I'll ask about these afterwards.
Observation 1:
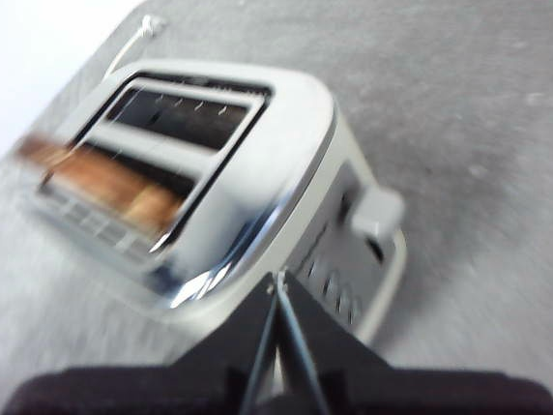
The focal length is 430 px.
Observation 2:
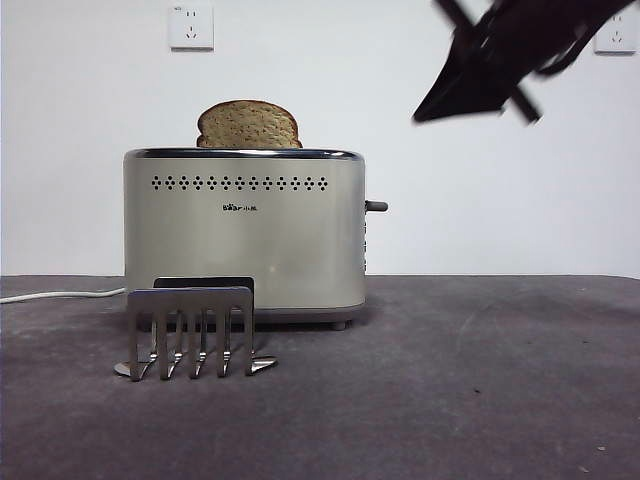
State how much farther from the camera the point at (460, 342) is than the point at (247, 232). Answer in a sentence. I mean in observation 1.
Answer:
From the viewpoint, the point at (460, 342) is farther than the point at (247, 232) by approximately 9.8 cm.
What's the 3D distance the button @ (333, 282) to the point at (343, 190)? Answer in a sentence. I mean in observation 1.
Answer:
A string stretched from the button @ (333, 282) to the point at (343, 190) would measure 5.7 cm.
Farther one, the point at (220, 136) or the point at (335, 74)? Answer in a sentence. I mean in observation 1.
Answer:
Looking at the point at (220, 136) and the point at (335, 74), the one further back is the point at (335, 74).
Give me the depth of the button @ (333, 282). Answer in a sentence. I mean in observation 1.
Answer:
The button @ (333, 282) sits 25.6 cm from the camera.
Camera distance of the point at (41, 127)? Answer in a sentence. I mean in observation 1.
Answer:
Measured from the camera, the point at (41, 127) is 84.5 cm away.
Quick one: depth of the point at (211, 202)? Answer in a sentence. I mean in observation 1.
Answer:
The estimated depth of the point at (211, 202) from the camera is 22.4 cm.
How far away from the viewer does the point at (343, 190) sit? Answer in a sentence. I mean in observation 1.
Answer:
Judging by eye, the point at (343, 190) is 23.7 cm from the camera.
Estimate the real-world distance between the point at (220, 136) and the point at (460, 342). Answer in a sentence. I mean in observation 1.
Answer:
The point at (460, 342) lies at a distance from the point at (220, 136) of about 21.5 cm.
